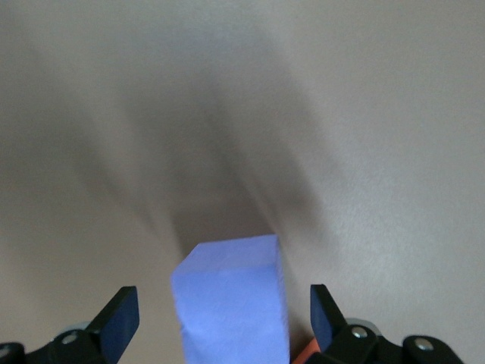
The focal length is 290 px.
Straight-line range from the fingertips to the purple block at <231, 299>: 1.1 cm.
